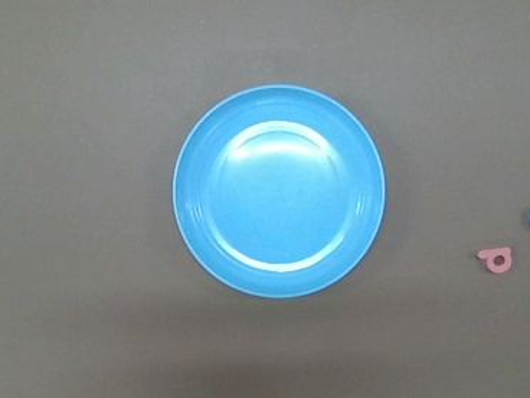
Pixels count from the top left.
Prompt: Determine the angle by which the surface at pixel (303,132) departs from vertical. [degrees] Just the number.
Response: 79

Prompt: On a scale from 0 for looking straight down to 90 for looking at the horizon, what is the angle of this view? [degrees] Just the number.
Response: 2

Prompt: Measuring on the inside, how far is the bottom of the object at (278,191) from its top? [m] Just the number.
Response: 0.019

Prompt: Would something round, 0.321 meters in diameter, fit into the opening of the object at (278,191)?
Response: no

